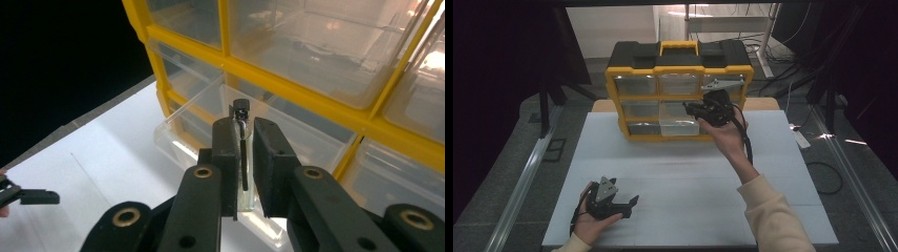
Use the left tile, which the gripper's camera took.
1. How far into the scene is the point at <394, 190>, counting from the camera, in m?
0.163 metres
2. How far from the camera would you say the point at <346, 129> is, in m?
0.164 metres
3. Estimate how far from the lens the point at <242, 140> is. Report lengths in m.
0.095 metres
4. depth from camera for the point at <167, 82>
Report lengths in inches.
12.6 inches
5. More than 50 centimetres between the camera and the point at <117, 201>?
no
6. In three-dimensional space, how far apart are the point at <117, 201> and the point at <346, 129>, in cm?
33.0 centimetres
